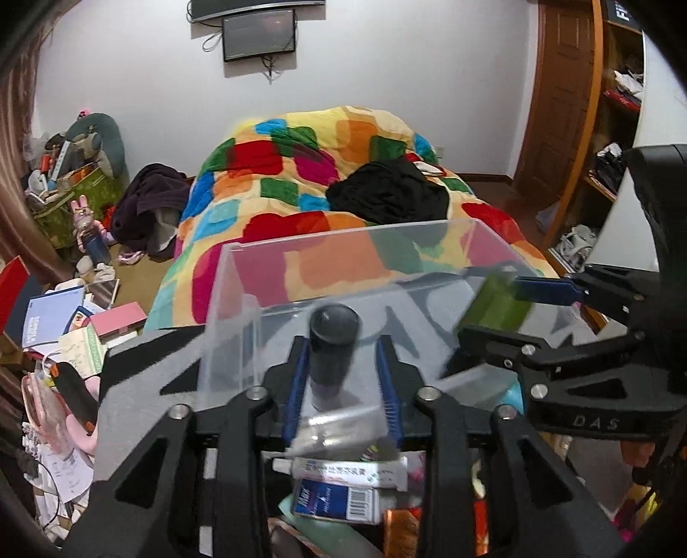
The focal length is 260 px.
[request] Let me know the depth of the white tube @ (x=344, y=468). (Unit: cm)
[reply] 13.2
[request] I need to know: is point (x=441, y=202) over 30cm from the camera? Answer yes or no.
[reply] Yes.
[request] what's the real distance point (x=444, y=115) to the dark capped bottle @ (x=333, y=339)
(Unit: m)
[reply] 2.017
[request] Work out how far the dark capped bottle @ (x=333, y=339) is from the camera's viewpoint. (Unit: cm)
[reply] 11.3
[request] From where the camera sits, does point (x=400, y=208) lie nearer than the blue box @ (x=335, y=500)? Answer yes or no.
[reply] No.
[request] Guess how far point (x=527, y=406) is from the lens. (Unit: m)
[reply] 0.073
